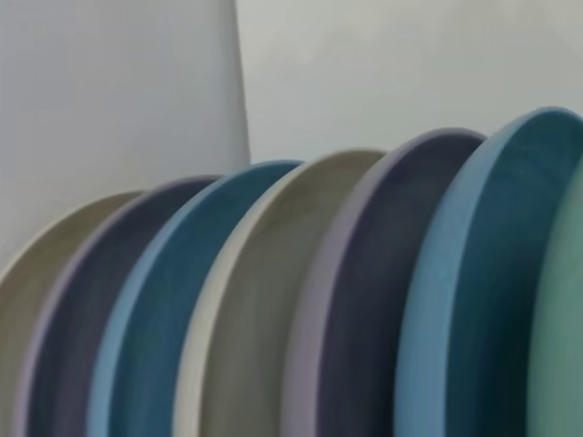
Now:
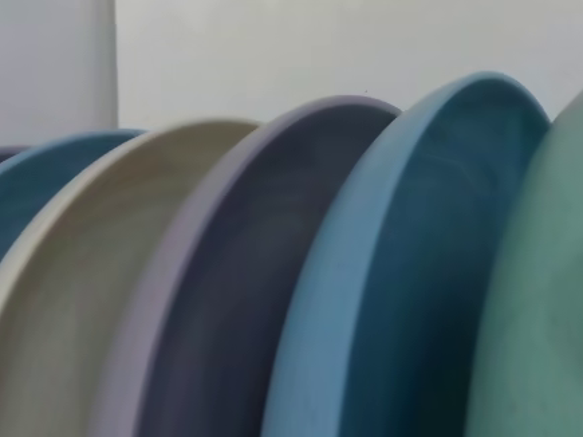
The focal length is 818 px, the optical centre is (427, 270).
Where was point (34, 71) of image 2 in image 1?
[188, 117]
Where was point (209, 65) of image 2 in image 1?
[323, 98]
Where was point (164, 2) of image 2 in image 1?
[283, 50]
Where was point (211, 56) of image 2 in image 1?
[324, 92]
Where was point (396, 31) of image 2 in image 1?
[474, 58]
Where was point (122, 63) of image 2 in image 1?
[253, 103]
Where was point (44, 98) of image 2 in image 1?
[197, 138]
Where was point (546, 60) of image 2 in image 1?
out of view
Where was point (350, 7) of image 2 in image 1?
[435, 41]
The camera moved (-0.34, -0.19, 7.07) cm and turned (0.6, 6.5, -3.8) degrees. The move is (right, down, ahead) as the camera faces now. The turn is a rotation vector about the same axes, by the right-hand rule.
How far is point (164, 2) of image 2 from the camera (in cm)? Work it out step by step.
Match in image 1: (283, 50)
Lens distortion: small
Corrected for the turn = (283, 50) rotated by (-0.6, -6.5, 3.8) degrees = (201, 41)
Parallax in y = 41 - 2 = 39 px
Pixels from centre = 41 - 270 = -229 px
Depth = (focal length × move down - pixels from centre × move ahead) / parallax = (818 × (-0.19) - (-229) × 7.07) / 39 = (-155.42 - (-1619.03)) / 39 = 1463.61 / 39 = 37.5 cm
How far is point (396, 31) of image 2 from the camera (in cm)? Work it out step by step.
Match in image 1: (474, 58)
Lens distortion: small
Corrected for the turn = (474, 58) rotated by (-0.6, -6.5, 3.8) degrees = (395, 68)
Parallax in y = 68 - 31 = 37 px
Pixels from centre = 68 - 270 = -202 px
Depth = (focal length × move down - pixels from centre × move ahead) / parallax = (818 × (-0.19) - (-202) × 7.07) / 37 = (-155.42 - (-1428.14)) / 37 = 1272.72 / 37 = 34.4 cm
